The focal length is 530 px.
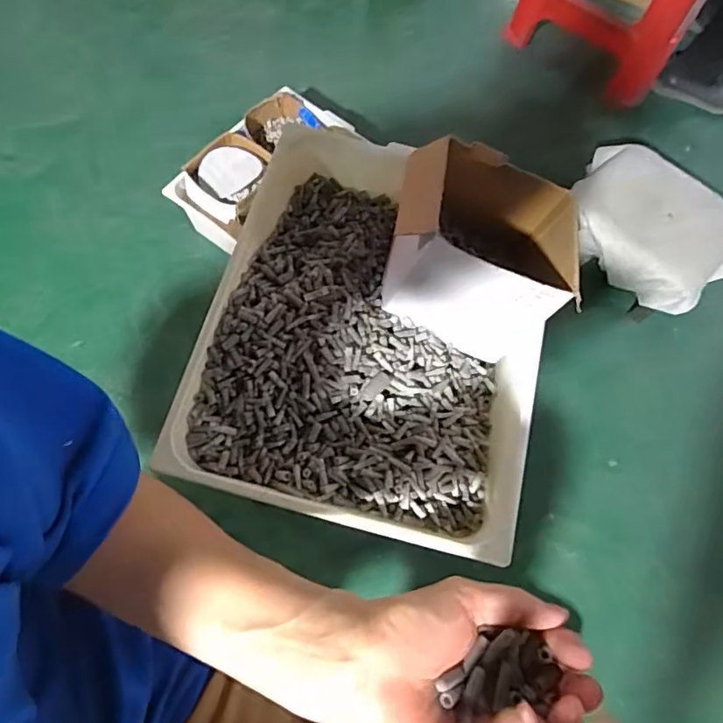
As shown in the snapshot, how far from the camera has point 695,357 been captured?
99.5 cm

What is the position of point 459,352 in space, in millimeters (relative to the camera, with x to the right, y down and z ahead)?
(89, -8, 488)

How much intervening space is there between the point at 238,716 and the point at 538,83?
1.32m

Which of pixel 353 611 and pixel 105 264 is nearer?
pixel 353 611

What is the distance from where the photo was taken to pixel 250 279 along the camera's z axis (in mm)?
473

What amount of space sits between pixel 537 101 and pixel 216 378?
112.4 cm

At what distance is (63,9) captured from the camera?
1238 millimetres

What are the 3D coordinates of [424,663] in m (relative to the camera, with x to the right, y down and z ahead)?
(0.028, 0.136, 0.240)

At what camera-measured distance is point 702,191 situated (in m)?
0.94

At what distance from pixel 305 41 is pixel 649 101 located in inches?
30.73

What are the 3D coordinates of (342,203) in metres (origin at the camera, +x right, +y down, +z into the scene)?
(-0.019, -0.159, 0.537)

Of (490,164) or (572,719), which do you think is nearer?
(572,719)

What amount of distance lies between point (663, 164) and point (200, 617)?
1075mm

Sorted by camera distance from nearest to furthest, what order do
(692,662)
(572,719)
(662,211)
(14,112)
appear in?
(572,719), (692,662), (662,211), (14,112)

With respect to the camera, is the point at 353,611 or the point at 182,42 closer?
the point at 353,611

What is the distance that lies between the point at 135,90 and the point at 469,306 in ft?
3.44

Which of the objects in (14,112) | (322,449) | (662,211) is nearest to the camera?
(322,449)

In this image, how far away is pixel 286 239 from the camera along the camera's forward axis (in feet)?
1.68

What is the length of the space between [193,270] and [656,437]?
90.4 centimetres

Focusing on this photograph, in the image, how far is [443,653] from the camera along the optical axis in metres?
0.25

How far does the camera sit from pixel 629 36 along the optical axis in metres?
1.09

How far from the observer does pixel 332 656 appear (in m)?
0.24

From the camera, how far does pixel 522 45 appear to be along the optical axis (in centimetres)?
124.4
